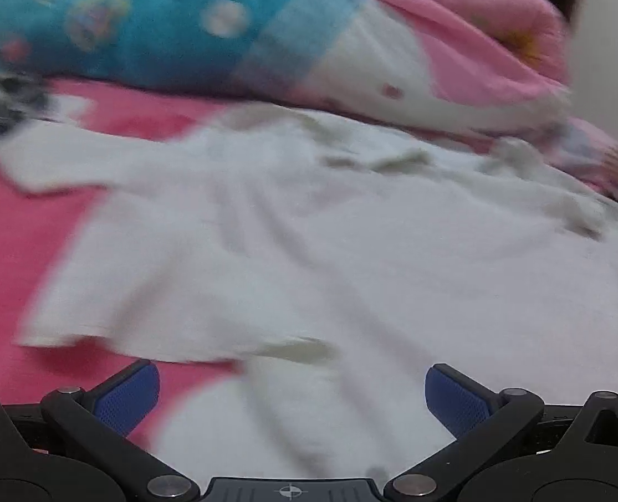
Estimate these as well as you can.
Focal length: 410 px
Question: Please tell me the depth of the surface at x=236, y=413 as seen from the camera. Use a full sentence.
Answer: The estimated depth of the surface at x=236, y=413 from the camera is 17.9 centimetres.

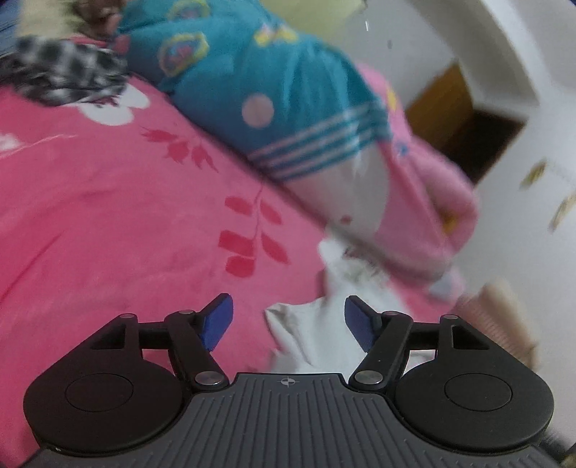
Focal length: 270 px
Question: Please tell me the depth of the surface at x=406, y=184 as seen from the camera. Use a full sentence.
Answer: The estimated depth of the surface at x=406, y=184 from the camera is 45.4 centimetres.

